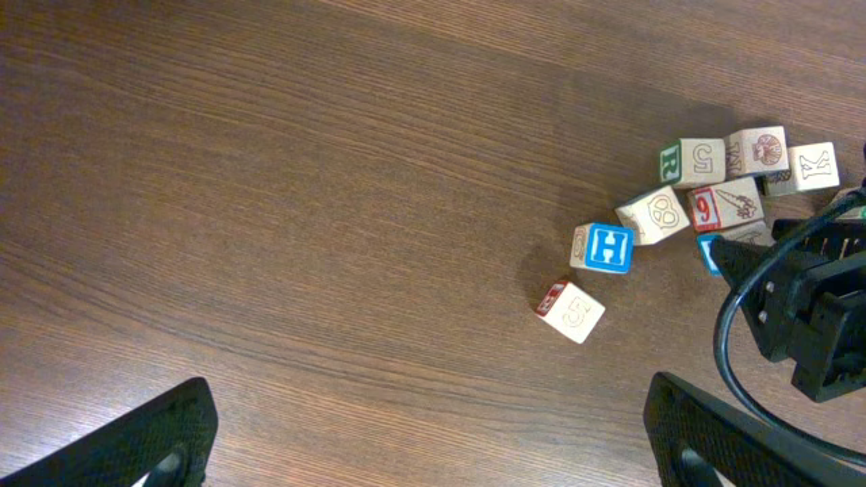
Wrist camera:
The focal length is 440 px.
Turn the image a quarter turn counterclockwise. Which of the bottom block at column 570, row 310 or the plain block at column 654, row 215 would then be further right?
A) the plain block B) the bottom block
Answer: B) the bottom block
If y increases upward from the bottom of the image, is the y of the bottom block at column 570, row 310 minus the y of the plain block at column 654, row 215 positive or negative?
A) positive B) negative
Answer: B) negative
